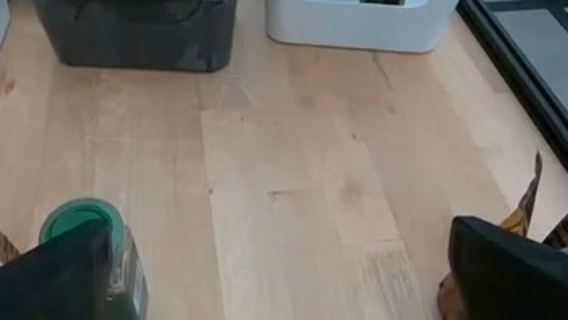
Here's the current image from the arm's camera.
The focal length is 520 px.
1. Where, left or right, would the brown packet at (x=522, y=211) be in a top-bottom flipped copy of the picture?
Right.
2. If you stood where the camera is, facing the same way, which way, right or left, would you turn your head to look straight at the brown packet at (x=522, y=211)?
Right.
